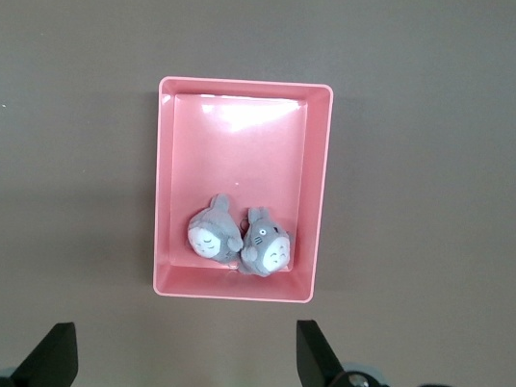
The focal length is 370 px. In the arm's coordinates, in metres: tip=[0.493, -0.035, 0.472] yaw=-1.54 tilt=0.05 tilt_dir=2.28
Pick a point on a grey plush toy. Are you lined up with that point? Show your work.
Grey plush toy: pixel (214, 234)
Spot straight below the gripper: (213, 185)
Offset right in the picture ~ 0.003 m
Offset up in the picture ~ -0.066 m
Picture right, in the arm's axes = (cos(yaw), sin(yaw)) = (cos(-1.54), sin(-1.54)) = (0.031, -1.000)
Picture up, in the arm's axes = (-sin(yaw), cos(yaw)) = (1.000, 0.031)
Move = offset right * picture right + offset up * picture up = 0.003 * (0.031, -1.000) + (-0.066) * (1.000, 0.031) = (-0.066, -0.005) m
Goal = tip + move = (0.493, -0.035) + (-0.066, -0.005) = (0.427, -0.040) m
Distance to move = sqrt((-0.066)**2 + (-0.005)**2) = 0.066 m
Lined up (within 0.02 m)? 0.066 >= 0.02, so no
